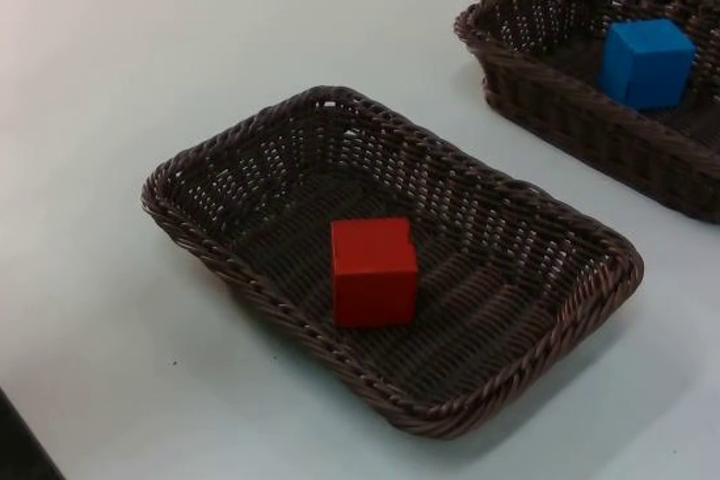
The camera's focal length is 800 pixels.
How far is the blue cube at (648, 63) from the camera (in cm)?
59.3
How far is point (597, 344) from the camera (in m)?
0.508
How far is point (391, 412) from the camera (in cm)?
40.6
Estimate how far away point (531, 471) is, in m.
0.447
